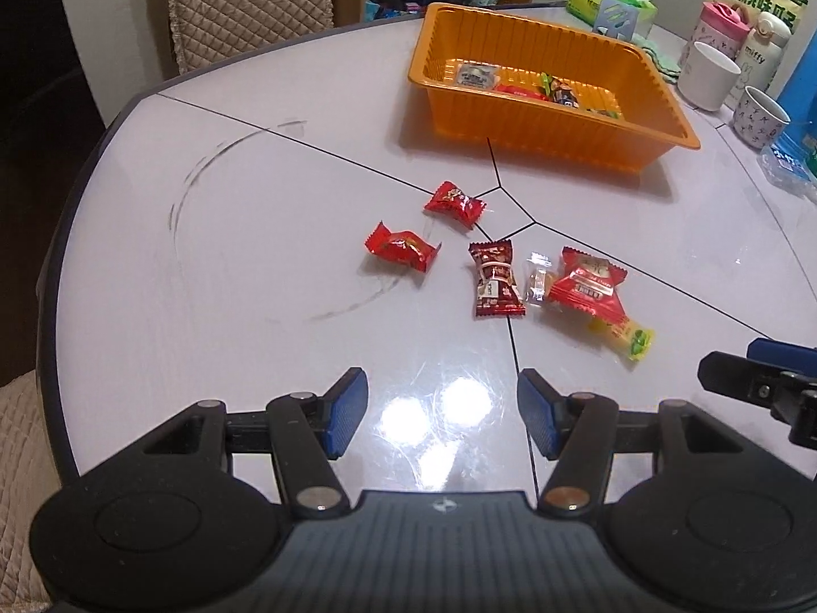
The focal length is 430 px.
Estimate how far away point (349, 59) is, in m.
0.456
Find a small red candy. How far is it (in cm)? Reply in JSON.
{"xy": [405, 248], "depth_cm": 27.9}
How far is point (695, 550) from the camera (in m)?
0.042
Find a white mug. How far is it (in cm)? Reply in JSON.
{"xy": [708, 76], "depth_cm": 47.6}
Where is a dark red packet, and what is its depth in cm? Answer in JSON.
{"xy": [497, 289], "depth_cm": 28.1}
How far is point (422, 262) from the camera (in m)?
0.280
